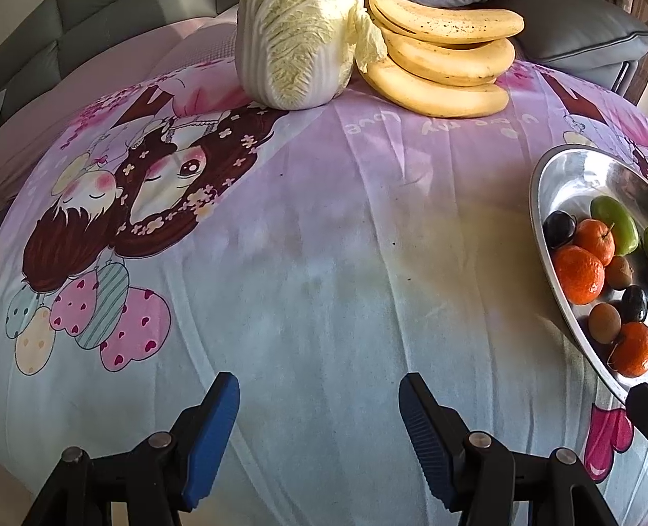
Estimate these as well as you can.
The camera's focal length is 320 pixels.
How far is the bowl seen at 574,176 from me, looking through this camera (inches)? 8.1 inches.
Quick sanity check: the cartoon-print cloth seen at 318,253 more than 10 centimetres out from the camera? Yes.
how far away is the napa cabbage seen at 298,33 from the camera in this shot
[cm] 19.5 centimetres.
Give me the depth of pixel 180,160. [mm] 266 millimetres.
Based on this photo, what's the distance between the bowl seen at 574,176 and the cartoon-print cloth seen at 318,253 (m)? 0.237 metres.
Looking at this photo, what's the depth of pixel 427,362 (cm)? 15.8 centimetres.
